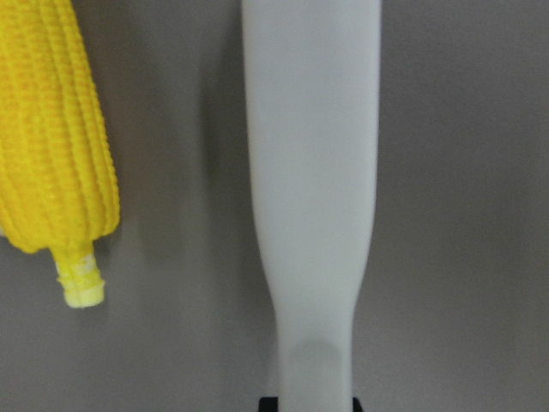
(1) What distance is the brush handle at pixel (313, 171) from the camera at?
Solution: It's about 13.4 cm away.
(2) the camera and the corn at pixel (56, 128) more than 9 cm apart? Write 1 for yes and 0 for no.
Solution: 1
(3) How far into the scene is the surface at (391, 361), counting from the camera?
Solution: That's 21.9 cm.
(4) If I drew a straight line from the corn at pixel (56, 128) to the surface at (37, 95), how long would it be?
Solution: Just about 1.5 cm.
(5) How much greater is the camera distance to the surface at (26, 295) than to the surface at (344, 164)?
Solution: The surface at (26, 295) sits 8.5 cm further back.
